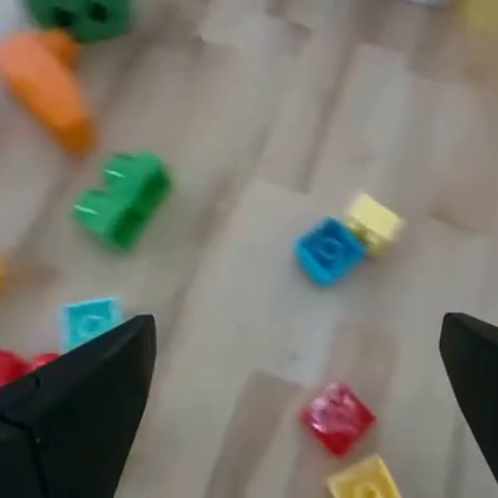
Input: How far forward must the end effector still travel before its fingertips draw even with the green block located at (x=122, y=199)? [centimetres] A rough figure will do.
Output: That'd be 18 cm.
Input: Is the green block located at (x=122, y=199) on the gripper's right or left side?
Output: Confirmed: left.
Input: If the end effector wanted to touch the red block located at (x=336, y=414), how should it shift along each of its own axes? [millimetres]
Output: Go 33 mm to the right, 119 mm down and 113 mm forward.
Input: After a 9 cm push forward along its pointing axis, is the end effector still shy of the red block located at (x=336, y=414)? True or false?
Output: True
